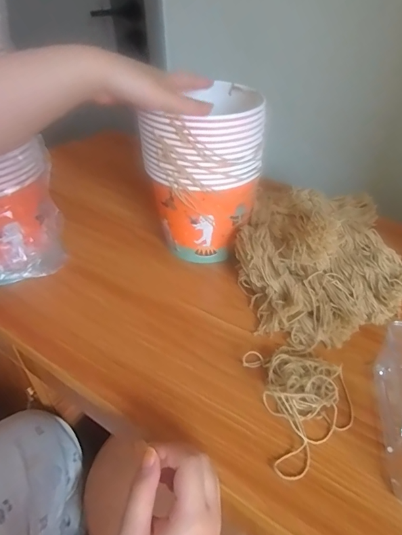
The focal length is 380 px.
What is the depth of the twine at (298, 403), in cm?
39.9
